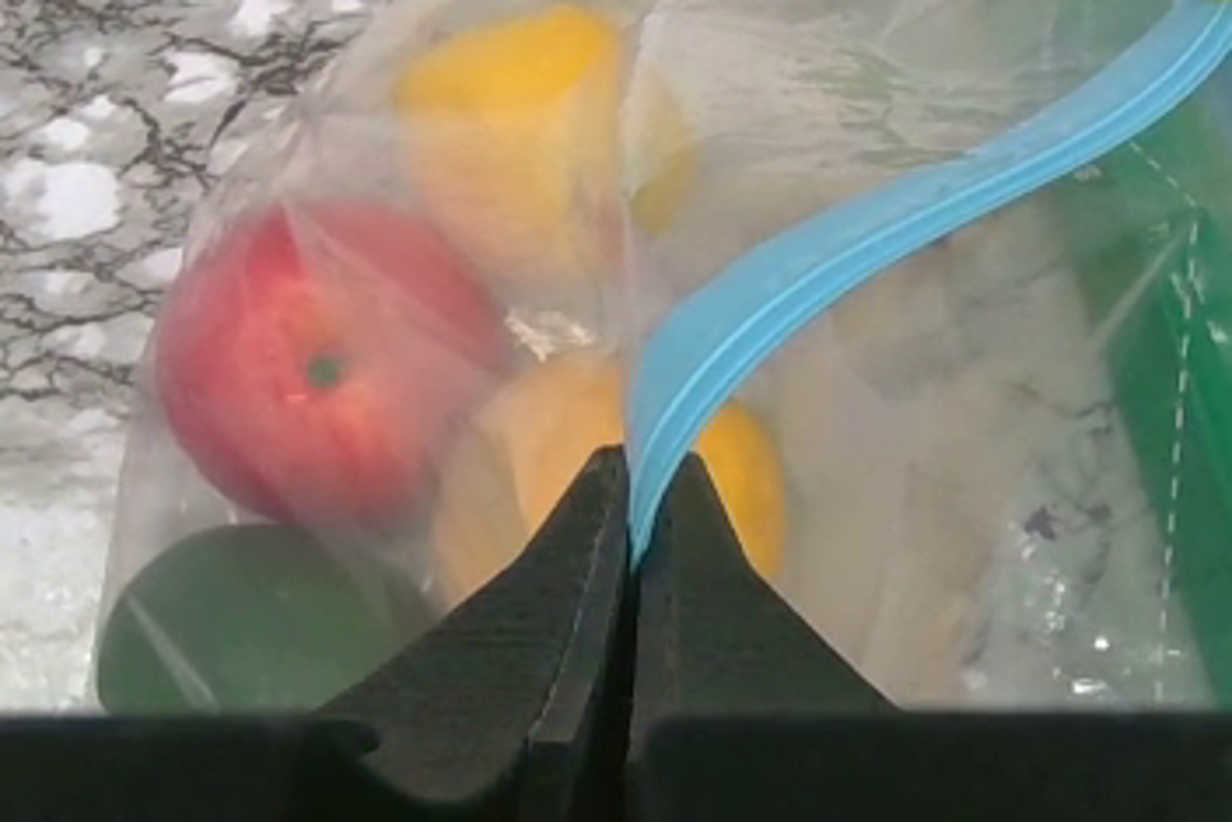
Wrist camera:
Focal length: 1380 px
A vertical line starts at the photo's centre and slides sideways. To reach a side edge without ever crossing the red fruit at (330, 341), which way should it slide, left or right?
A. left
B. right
B.
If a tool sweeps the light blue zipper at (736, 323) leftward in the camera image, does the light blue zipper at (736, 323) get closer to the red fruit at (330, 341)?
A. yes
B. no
A.
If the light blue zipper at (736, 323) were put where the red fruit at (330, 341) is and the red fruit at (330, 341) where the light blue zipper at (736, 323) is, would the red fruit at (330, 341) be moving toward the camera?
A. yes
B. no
A.
